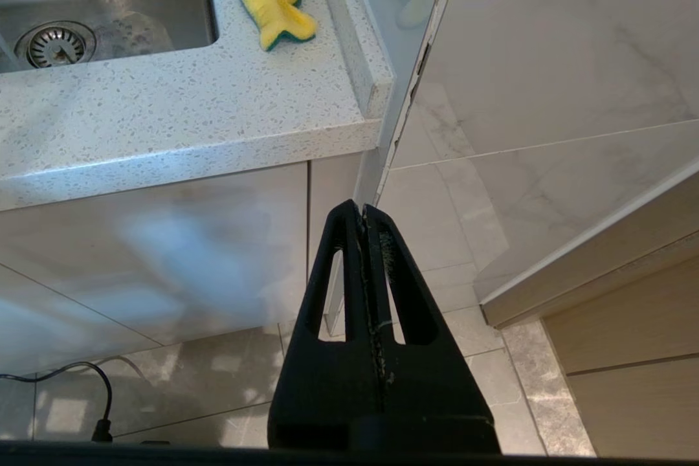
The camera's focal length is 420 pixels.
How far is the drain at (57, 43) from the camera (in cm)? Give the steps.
True size ~ 11.8 cm
Edge pixels: (15, 49), (94, 38)
Size in the image = sqrt((94 - 15)**2 + (49 - 38)**2) = 80 px
Depth = focal length * true size / size in the image = 420 * 11.8 / 80 = 62.0 cm
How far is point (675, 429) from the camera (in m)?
0.861
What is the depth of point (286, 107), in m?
0.328
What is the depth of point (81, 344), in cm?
82.6
